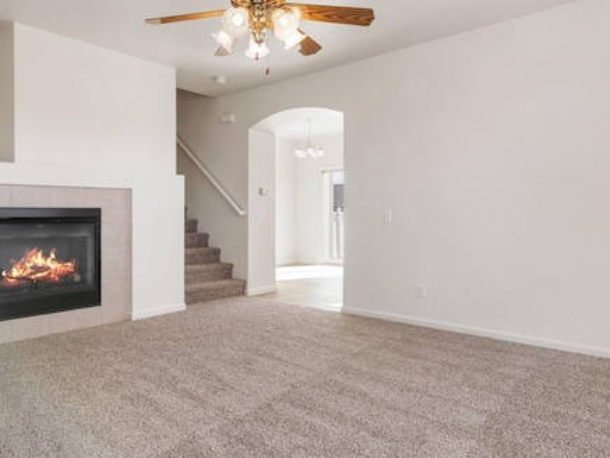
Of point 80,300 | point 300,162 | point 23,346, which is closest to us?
point 23,346

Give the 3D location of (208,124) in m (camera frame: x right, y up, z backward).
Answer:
(-1.41, 1.52, -6.40)

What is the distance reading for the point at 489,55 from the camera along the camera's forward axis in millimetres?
3970

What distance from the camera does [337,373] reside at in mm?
3067

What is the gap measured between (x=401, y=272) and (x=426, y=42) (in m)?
2.25

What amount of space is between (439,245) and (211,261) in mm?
3227

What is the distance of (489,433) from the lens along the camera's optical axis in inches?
90.0

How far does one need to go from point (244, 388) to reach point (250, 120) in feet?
12.9

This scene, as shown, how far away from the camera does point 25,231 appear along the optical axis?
379 cm

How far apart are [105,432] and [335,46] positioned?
147 inches

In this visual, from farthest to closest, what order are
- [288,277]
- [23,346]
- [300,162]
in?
[300,162] → [288,277] → [23,346]

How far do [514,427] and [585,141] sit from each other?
7.68 feet

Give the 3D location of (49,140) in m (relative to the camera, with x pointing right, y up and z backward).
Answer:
(-2.40, 0.83, -4.04)

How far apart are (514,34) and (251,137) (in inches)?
130

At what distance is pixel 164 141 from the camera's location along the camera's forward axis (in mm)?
5074

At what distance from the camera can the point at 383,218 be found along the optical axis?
469cm

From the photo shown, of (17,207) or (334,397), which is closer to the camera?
(334,397)

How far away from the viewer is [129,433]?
218 centimetres

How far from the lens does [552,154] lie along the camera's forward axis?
3.70m

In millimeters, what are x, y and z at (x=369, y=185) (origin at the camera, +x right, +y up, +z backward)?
(673, 471, -4782)

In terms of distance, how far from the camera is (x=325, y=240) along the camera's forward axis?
30.8 feet

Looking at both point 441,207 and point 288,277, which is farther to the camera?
point 288,277

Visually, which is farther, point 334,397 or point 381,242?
point 381,242
